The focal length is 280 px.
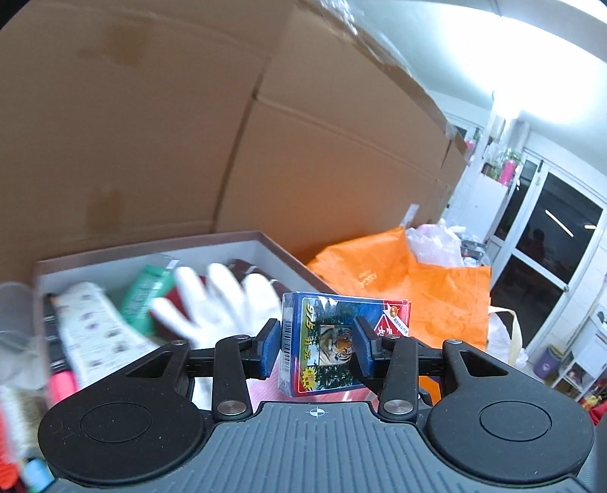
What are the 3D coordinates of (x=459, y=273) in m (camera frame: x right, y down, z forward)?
(0.308, 0.035, 0.545)

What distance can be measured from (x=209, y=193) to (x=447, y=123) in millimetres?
665

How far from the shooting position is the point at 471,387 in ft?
0.202

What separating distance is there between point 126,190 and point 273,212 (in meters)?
0.214

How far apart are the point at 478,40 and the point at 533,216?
1.679m

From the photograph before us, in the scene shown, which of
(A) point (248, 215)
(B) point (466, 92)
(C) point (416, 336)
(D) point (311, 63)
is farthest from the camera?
(B) point (466, 92)

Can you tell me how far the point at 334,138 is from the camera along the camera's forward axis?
40.3 cm

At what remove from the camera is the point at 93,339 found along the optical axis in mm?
163

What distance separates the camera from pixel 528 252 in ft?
6.886

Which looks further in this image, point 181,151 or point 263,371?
point 181,151

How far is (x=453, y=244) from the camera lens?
2.052ft

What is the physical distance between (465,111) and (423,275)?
255.4 centimetres

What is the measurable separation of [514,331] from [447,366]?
0.474m

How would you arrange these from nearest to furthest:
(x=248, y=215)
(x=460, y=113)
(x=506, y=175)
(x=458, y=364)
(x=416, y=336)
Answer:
(x=458, y=364)
(x=248, y=215)
(x=416, y=336)
(x=506, y=175)
(x=460, y=113)

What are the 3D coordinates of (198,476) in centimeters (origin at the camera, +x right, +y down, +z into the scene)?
(-2.2, 4.1, 3.8)

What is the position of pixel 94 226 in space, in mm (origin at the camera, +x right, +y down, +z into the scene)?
(-218, -31, 219)

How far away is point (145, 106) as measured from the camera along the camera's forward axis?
0.195 metres

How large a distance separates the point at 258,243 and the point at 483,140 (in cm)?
143.1

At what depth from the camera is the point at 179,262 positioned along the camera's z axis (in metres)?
0.280

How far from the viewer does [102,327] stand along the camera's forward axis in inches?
6.84

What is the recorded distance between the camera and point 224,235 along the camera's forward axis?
35.4 centimetres

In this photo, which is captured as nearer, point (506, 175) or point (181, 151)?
point (181, 151)

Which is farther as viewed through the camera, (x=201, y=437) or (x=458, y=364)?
(x=458, y=364)
